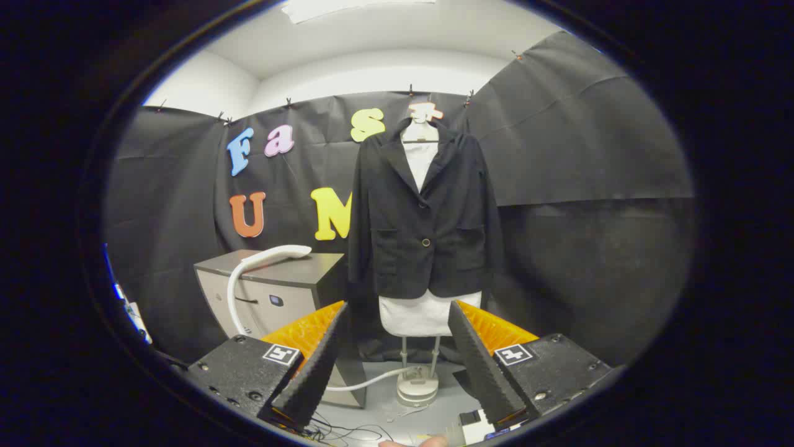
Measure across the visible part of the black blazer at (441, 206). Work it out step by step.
Real size ≈ 47.1 cm
Edge pixels: (351, 210), (496, 205)
Size in the image = √((496 − 351)² + (210 − 205)²) = 145 px
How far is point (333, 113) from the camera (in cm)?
93.1
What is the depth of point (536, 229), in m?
0.630
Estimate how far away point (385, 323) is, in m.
0.608
